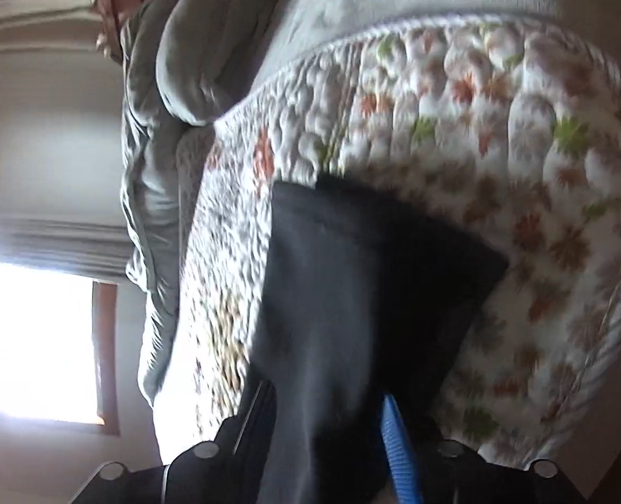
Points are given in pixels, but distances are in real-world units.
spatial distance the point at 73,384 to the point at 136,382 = 0.63 m.
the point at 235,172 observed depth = 0.40 m.
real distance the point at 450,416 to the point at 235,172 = 0.37 m.
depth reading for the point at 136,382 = 2.14 m.
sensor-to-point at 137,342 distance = 2.11 m.
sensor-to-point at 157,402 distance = 1.55 m.
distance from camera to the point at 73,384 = 2.02 m.
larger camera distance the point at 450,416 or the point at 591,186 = The point at 450,416.
